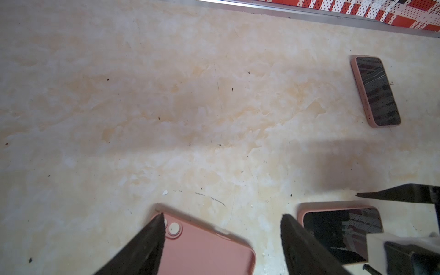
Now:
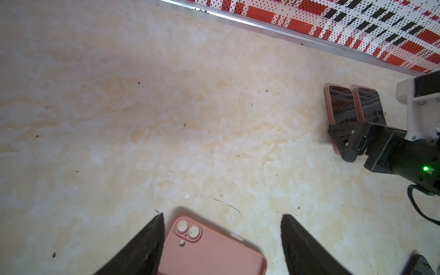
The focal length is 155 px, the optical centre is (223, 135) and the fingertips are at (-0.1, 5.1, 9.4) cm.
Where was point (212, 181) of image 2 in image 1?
[191, 175]
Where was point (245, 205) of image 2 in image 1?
[230, 197]
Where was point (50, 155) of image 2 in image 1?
[20, 162]
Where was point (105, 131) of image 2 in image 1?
[75, 132]
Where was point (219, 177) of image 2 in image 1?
[199, 169]
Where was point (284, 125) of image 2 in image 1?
[270, 108]
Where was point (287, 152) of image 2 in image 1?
[275, 136]
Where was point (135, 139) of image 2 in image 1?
[107, 138]
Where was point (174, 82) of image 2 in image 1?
[145, 74]
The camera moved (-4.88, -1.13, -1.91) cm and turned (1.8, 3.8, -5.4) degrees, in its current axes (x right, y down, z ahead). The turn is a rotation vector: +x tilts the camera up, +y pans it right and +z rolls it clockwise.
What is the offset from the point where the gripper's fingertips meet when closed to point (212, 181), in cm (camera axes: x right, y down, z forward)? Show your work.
Match in image 1: (191, 175)
Lens distortion: small
Without the rotation = (191, 175) rotated by (-1.8, -3.8, 5.4) degrees = (176, 177)
Parallax in x = 176 - 212 = -36 px
Pixels from centre = 176 - 223 = -47 px
Depth = (focal length * move right - pixels from centre * move ahead) / parallax = (155 * (-4.88) - (-47) * (-1.91)) / (-36) = (-756.4 - 89.77) / (-36) = -846.17 / (-36) = 23.5 cm
Right of the camera ≈ -1.7 cm
Down from the camera ≈ 6.5 cm
From the fingertips = (right, down, depth) - fingertips = (-1.7, 6.5, 23.5) - (-0.1, 5.1, 9.4) = (-1.6, 1.4, 14.1) cm
Between the fingers? no
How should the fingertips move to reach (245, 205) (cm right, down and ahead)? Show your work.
Match in image 1: (230, 197)
Lens distortion: small
Without the rotation = (230, 197) rotated by (-1.8, -3.8, 5.4) degrees = (214, 203)
Parallax in x = 214 - 245 = -31 px
Pixels from centre = 214 - 223 = -9 px
Depth = (focal length * move right - pixels from centre * move ahead) / parallax = (155 * (-4.88) - (-9) * (-1.91)) / (-31) = (-756.4 - 17.19) / (-31) = -773.59 / (-31) = 25.0 cm
Right of the camera ≈ 3.6 cm
Down from the camera ≈ 10.5 cm
From the fingertips = (right, down, depth) - fingertips = (3.6, 10.5, 25.0) - (-0.1, 5.1, 9.4) = (3.7, 5.4, 15.6) cm
Between the fingers? no
